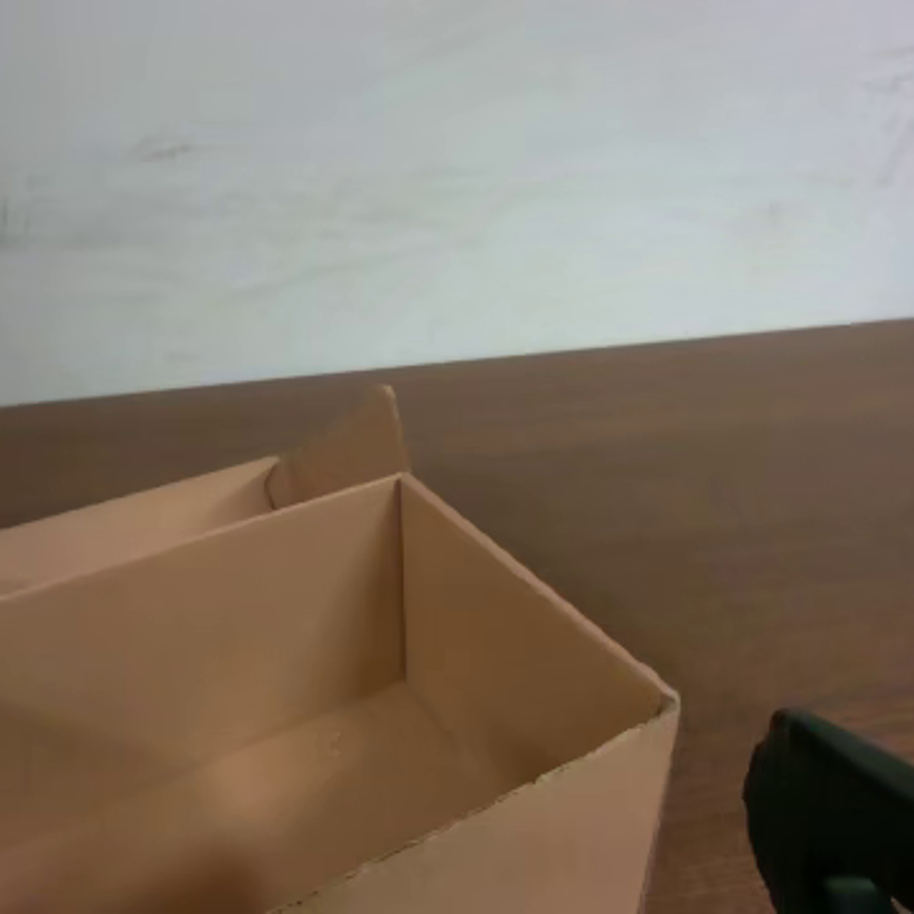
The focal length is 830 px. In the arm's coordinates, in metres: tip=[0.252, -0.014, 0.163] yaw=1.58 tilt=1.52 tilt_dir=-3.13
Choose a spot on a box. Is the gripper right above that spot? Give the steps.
Box: at (288, 712)
Going straight down, the gripper lands: below the picture
Error right in the picture ≈ -0.036 m
Error up in the picture ≈ 0.171 m
Picture right, in the arm's axes = (cos(yaw), sin(yaw)) = (cos(1.58), sin(1.58)) = (-0.009, 1.000)
Picture up, in the arm's axes = (-sin(yaw), cos(yaw)) = (-1.000, -0.009)
Move = error right × picture right + error up × picture up = -0.036 × (-0.009, 1.000) + 0.171 × (-1.000, -0.009) = (-0.171, -0.038) m
Target = tip + move = (0.252, -0.014) + (-0.171, -0.038) = (0.081, -0.052) m
Length of the move = √((-0.171)² + (-0.038)²) = 0.175 m
Lined up (within 0.02 m)? 0.175 ≥ 0.02, so no
